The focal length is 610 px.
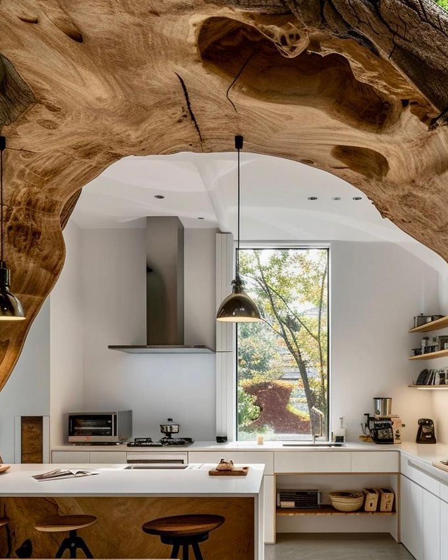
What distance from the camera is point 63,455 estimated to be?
17.4 feet

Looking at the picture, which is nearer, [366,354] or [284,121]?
[284,121]

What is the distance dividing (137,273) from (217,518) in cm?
334

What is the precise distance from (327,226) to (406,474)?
2289 millimetres

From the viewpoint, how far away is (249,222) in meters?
5.61

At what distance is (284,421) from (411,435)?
1237 millimetres

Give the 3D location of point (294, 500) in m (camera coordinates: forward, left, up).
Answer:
(5.40, -0.63, -1.99)

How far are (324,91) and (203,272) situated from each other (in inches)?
169

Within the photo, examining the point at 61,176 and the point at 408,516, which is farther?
the point at 408,516

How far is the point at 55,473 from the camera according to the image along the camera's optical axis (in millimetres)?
3741

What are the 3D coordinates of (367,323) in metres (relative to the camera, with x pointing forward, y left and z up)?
(5.87, -1.40, -0.43)

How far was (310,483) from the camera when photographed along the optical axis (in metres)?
5.51

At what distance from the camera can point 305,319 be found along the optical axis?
6048 mm

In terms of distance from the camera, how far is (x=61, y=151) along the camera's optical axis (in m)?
2.52

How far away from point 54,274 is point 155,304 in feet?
7.42

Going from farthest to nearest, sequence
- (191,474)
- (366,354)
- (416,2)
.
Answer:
(366,354), (191,474), (416,2)

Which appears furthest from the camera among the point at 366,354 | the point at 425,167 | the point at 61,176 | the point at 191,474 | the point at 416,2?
the point at 366,354

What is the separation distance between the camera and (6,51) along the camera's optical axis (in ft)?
5.76

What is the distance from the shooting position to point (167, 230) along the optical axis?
5783 mm

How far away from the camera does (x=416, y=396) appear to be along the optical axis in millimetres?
5739

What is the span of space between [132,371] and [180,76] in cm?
454

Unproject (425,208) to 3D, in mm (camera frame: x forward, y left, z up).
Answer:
(1888, -633, 225)

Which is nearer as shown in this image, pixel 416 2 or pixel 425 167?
pixel 416 2
